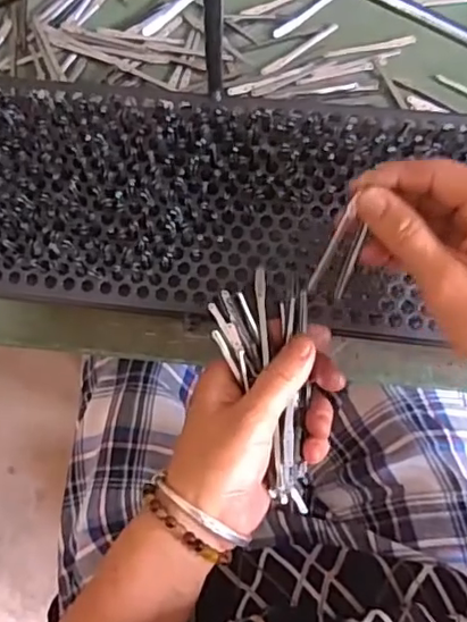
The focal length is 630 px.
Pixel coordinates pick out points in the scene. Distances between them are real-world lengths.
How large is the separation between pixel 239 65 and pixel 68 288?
0.219 meters

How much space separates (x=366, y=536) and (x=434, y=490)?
0.190 ft

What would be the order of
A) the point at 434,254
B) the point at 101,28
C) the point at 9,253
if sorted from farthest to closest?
1. the point at 101,28
2. the point at 9,253
3. the point at 434,254

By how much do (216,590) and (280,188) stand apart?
26.5cm

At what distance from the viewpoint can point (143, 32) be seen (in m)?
0.474

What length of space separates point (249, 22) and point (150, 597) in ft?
1.310

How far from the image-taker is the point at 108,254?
1.277ft

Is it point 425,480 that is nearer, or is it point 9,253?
point 9,253

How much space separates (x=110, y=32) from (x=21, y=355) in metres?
0.702

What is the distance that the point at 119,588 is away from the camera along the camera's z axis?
0.321 metres

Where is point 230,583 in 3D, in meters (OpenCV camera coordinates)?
(-0.004, 0.180, 0.432)

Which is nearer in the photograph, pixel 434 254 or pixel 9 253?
pixel 434 254

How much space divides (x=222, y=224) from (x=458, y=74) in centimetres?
22.7

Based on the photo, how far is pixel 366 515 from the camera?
0.489 m

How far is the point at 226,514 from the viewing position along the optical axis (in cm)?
33.0

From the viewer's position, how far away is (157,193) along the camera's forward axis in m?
0.388

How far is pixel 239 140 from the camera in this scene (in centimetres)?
38.9

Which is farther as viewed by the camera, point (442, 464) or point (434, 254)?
point (442, 464)

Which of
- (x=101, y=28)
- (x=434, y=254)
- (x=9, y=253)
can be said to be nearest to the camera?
(x=434, y=254)

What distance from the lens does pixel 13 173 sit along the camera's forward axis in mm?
384

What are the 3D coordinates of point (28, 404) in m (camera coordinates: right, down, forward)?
(-0.347, 0.157, 1.051)

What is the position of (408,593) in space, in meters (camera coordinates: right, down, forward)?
(0.107, 0.174, 0.415)

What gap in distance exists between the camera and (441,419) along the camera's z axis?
19.82 inches
